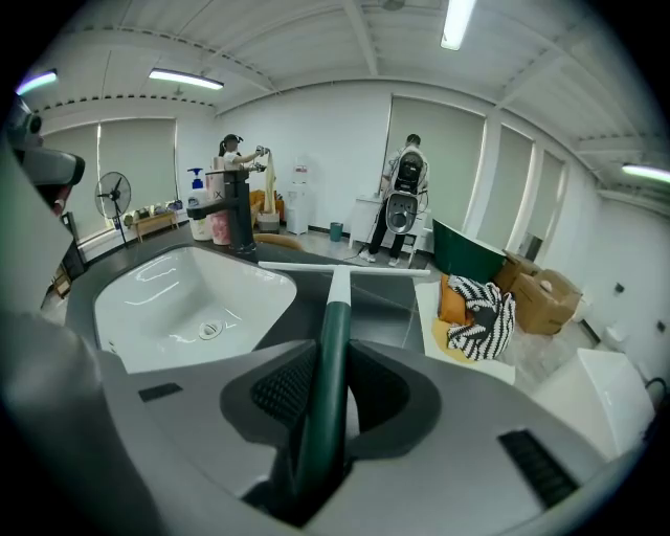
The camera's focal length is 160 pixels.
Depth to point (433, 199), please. 2178 millimetres
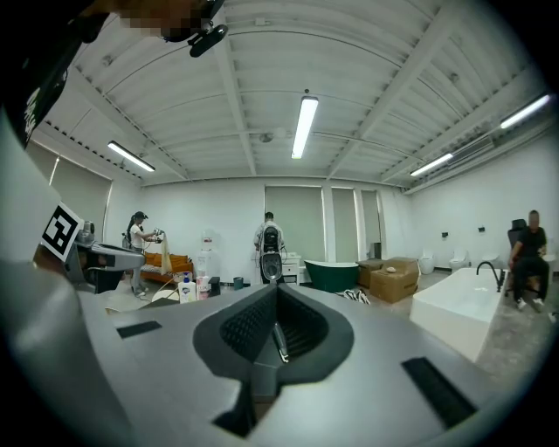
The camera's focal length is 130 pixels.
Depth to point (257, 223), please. 3159 millimetres
